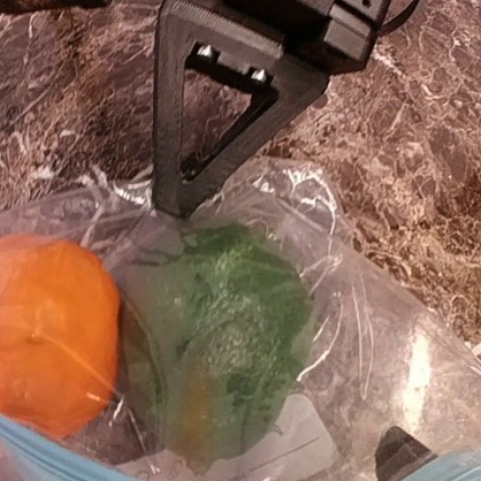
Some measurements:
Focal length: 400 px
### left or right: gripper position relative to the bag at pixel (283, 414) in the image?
left

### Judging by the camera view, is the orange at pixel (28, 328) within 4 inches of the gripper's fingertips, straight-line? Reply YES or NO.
YES

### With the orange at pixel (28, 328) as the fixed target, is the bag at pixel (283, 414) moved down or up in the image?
up

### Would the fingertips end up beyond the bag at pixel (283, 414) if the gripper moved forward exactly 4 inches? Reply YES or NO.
YES

